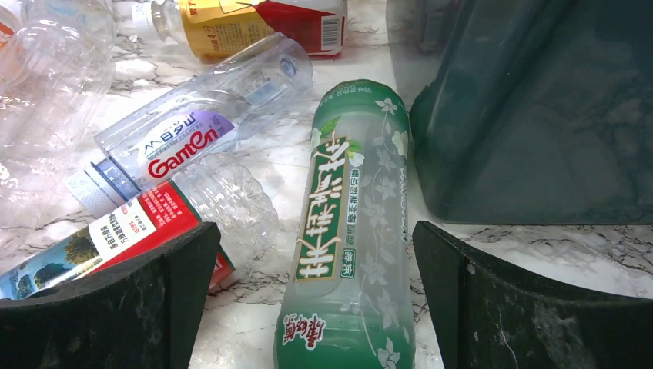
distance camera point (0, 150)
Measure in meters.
Around 0.251 m.
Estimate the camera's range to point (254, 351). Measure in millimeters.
About 182 mm.
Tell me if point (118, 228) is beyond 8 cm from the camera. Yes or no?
yes
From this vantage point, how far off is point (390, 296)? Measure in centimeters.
The depth is 13.9 cm.
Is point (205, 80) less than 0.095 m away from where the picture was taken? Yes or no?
no
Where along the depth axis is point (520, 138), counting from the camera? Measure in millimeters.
145 mm from the camera.
